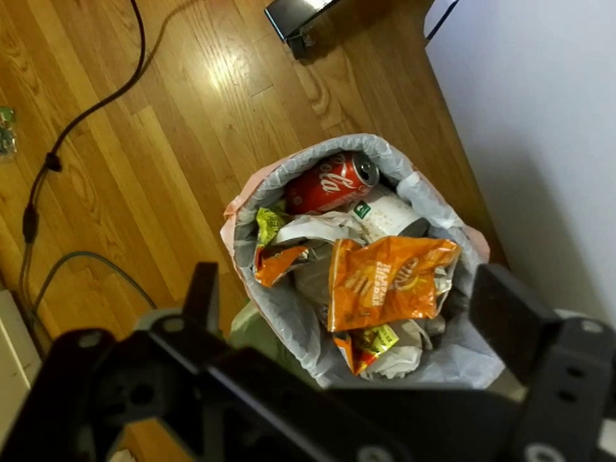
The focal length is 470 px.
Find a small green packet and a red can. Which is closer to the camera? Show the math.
Small green packet: at (0, 136), depth ≈ 122.4 cm
Red can: at (342, 177), depth ≈ 59.6 cm
Comparison: 59.6 < 122.4
Answer: red can
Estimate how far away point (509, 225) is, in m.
0.87
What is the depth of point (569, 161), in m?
0.55
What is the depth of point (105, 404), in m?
0.10
